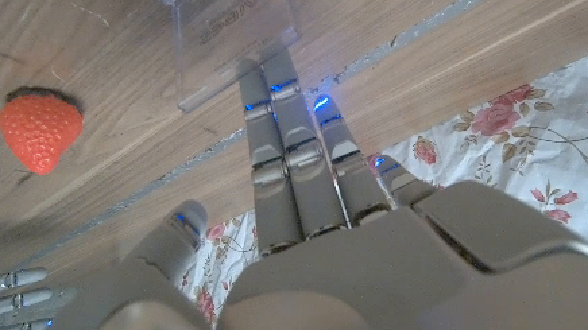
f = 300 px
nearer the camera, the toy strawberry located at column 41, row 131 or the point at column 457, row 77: The toy strawberry located at column 41, row 131
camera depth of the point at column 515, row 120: 41.2 centimeters
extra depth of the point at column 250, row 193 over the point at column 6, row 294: 17.9 centimeters
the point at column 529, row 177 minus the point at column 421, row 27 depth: 13.0 centimeters
